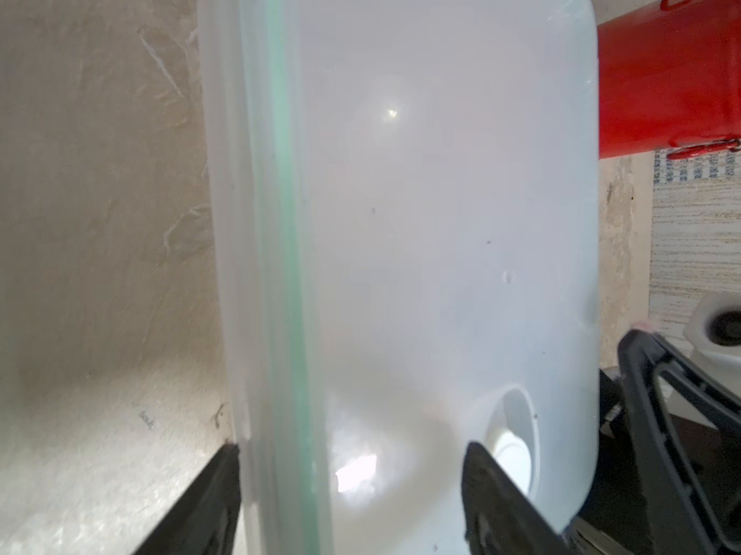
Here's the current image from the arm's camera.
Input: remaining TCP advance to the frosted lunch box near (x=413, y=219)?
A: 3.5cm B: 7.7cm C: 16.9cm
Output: A
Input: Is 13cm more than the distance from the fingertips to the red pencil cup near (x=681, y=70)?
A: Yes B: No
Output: B
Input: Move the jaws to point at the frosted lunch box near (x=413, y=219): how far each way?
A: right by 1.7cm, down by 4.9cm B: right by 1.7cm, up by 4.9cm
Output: B
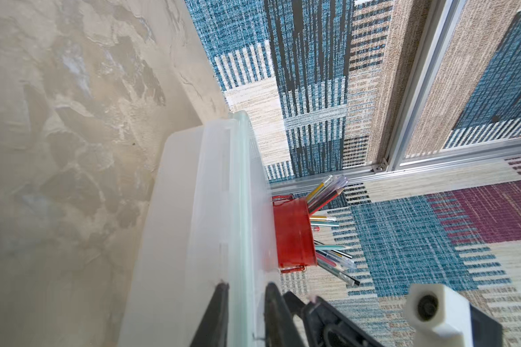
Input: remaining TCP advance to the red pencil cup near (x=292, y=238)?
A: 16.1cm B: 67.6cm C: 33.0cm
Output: A
